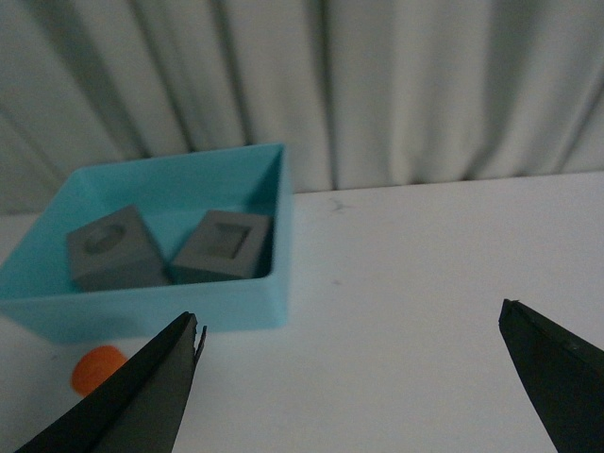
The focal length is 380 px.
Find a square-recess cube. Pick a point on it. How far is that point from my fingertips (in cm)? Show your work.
Where the fingertips would meet: pixel (332, 315), depth ≈ 10.0 cm
Square-recess cube: pixel (227, 244), depth ≈ 41.6 cm
Forward = object depth - fingertip depth = 41.6 - 10.0 = 31.6 cm
Right of the fingertips ≈ -9.1 cm
Down from the fingertips ≈ -0.7 cm
Total distance = √(forward² + right² + down²) = √(31.6² + (-9.1)² + (-0.7)²) = 32.9 cm
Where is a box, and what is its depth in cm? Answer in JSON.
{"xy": [262, 178], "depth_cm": 54.8}
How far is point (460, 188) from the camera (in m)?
0.535
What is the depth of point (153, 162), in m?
0.531
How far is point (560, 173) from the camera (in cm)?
52.7
